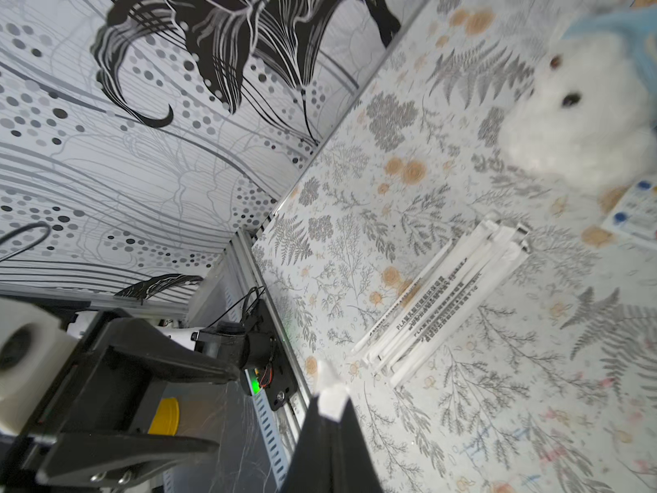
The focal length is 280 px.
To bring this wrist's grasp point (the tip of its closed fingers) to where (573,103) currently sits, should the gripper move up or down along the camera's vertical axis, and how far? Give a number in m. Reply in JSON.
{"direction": "up", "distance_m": 0.171}

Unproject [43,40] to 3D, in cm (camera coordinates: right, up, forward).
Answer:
(-38.6, 26.0, 37.5)

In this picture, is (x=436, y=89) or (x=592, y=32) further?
(x=436, y=89)

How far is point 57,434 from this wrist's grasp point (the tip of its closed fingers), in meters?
0.161

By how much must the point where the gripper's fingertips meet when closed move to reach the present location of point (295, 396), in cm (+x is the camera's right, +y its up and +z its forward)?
(-6.0, -19.3, 38.7)

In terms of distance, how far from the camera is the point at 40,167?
459 mm

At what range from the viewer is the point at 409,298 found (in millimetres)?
394

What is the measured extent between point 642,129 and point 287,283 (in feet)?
1.661

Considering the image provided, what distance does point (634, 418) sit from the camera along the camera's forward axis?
24.1 centimetres

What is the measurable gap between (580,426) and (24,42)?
771mm

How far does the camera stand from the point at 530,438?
280 mm

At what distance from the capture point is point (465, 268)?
0.345 m

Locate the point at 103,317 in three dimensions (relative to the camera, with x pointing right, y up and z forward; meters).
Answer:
(-0.157, -0.046, 0.193)

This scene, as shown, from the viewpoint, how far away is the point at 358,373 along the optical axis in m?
0.417

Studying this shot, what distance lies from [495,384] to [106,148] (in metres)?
0.677

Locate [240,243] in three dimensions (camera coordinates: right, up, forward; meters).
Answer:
(-0.223, 0.006, 0.703)

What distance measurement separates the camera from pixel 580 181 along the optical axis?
26.1cm

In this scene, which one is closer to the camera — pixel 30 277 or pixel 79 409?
pixel 79 409

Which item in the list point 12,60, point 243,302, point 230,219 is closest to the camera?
point 12,60

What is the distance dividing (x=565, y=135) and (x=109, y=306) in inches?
34.34

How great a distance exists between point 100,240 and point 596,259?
81.2 centimetres

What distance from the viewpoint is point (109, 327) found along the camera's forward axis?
0.616 feet

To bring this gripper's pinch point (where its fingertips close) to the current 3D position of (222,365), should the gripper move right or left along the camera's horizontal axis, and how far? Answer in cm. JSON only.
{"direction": "left", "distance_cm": 7.3}

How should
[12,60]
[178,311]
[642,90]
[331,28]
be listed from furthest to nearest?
[178,311], [331,28], [12,60], [642,90]

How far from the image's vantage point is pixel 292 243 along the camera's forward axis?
22.90 inches

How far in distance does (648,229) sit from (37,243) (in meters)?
0.892

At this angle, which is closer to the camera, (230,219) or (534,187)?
(534,187)
